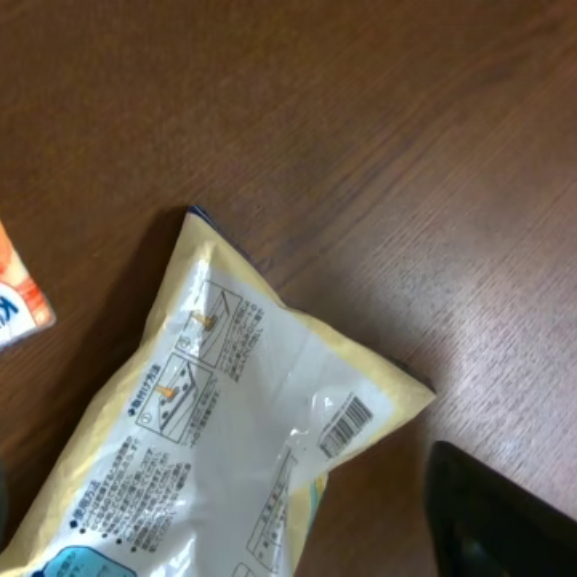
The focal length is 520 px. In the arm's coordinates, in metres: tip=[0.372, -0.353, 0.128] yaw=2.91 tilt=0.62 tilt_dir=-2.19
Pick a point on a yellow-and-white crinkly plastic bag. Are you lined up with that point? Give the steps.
Yellow-and-white crinkly plastic bag: pixel (250, 399)
Where the gripper would land if lowered straight down: (140, 407)
Offset right in the picture: about 0.042 m
Offset up in the picture: about 0.003 m
Picture right, in the arm's axes = (cos(yaw), sin(yaw)) = (cos(2.91), sin(2.91)) = (-0.973, 0.230)
Picture up, in the arm's axes = (-sin(yaw), cos(yaw)) = (-0.230, -0.973)
Move = offset right * picture right + offset up * picture up = 0.042 * (-0.973, 0.230) + 0.003 * (-0.230, -0.973) = (-0.042, 0.007) m
New position = tip + move = (0.372, -0.353) + (-0.042, 0.007) = (0.330, -0.346) m
Distance to move = sqrt((-0.042)^2 + 0.007^2) = 0.043 m
Lined up (within 0.02 m)? 0.043 >= 0.02, so no
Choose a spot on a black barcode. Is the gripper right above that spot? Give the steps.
Black barcode: pixel (353, 415)
Where the gripper would land if lowered straight down: (140, 407)
Offset right in the picture: about 0.081 m
Offset up in the picture: about -0.004 m
Picture right, in the arm's axes = (cos(yaw), sin(yaw)) = (cos(2.91), sin(2.91)) = (-0.973, 0.230)
Picture up, in the arm's axes = (-sin(yaw), cos(yaw)) = (-0.230, -0.973)
Move = offset right * picture right + offset up * picture up = 0.081 * (-0.973, 0.230) + (-0.004) * (-0.230, -0.973) = (-0.078, 0.023) m
New position = tip + move = (0.372, -0.353) + (-0.078, 0.023) = (0.294, -0.330) m
Distance to move = sqrt((-0.078)^2 + 0.023^2) = 0.081 m
Lined up (within 0.02 m)? 0.081 >= 0.02, so no
